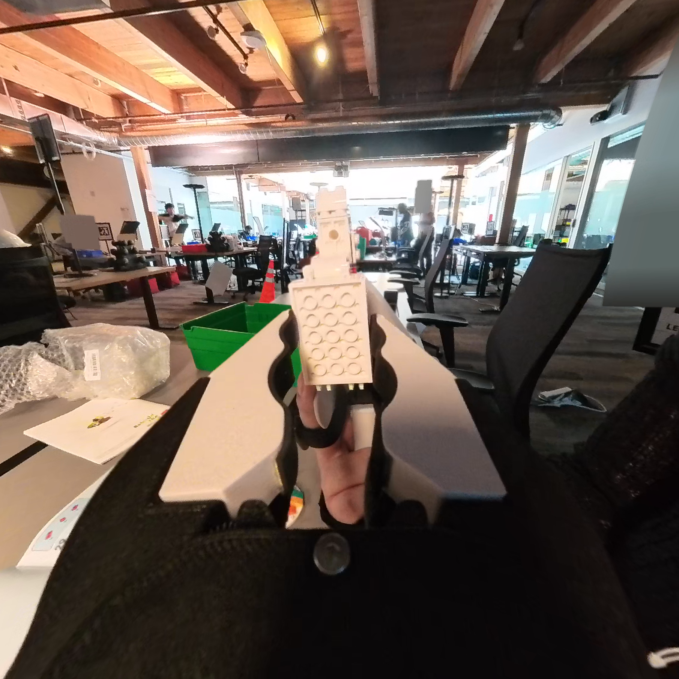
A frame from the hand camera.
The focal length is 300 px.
Q1. Give me the range from the camera to the spot at (5, 400). A rough figure will do.
A1. It's roughly 46 centimetres from the lens.

Q2. How much farther away does the spot at (133, 81) sit than the spot at (369, 296)? A rough figure will do.
A2. 455 centimetres more distance.

Q3. Who's closer to the camera, the spot at (556, 251) or the spot at (518, 116)?
A3. The spot at (556, 251) is nearer the lens.

Q4. Check whether the distance from the camera to the spot at (430, 52) exceeds 1000 centimetres.
A4. no

Q5. So how far away from us is the spot at (56, 325) in this picture? A rough figure will do.
A5. Close to 178 centimetres.

